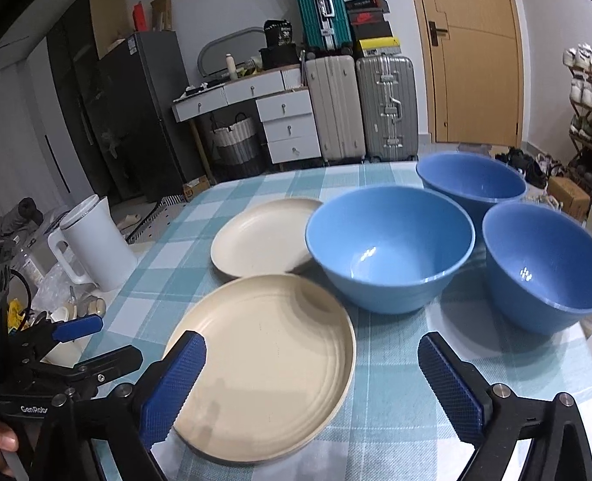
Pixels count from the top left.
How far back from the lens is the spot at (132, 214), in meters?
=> 2.208
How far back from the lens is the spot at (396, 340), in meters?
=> 0.248
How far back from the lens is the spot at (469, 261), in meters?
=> 0.305
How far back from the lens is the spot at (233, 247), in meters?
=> 0.434
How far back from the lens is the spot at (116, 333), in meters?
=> 0.339
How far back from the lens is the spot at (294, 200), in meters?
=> 0.496
